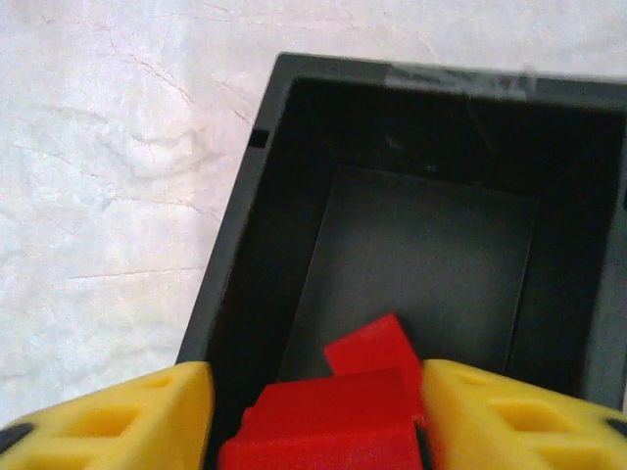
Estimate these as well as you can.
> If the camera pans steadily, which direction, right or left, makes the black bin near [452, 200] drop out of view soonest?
left
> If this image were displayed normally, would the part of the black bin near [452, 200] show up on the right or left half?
right
